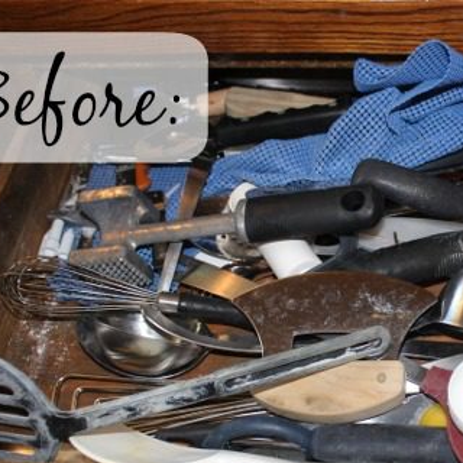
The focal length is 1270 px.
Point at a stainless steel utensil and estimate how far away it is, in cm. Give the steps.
Location: (239, 222)
Endpoints: (71, 253), (381, 207)
Size in the image = √((381 − 71)² + (253 − 207)²) = 313 px
Actual size ≈ 21.9 cm
Depth = focal length × actual size ÷ size in the image = 1270 × 21.9 ÷ 313 = 88.9 cm
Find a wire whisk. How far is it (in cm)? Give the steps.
Location: (99, 295)
Endpoints: (0, 281), (246, 319)
Size in the image = √((246 − 0)² + (319 − 281)²) = 249 px
Actual size ≈ 17.9 cm
Depth = focal length × actual size ÷ size in the image = 1270 × 17.9 ÷ 249 = 91.3 cm
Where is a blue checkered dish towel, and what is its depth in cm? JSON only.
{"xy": [407, 122], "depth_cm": 96.0}
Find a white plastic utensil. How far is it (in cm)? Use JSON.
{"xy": [190, 457], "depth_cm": 82.0}
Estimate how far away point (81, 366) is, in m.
0.93
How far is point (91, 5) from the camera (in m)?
0.90
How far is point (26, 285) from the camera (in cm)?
93.9
